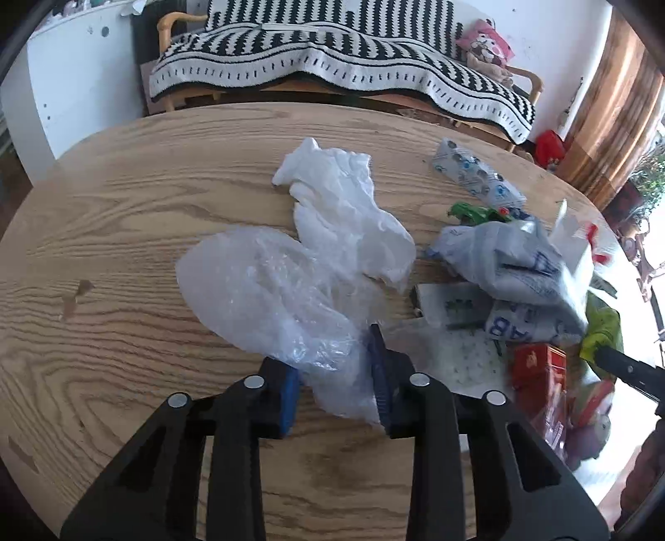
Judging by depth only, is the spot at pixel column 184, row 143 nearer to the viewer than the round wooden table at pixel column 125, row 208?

no

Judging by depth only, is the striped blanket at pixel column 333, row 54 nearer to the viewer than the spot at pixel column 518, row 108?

yes

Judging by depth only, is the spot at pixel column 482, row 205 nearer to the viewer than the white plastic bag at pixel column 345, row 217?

no

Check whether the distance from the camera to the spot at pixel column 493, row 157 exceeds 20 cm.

yes

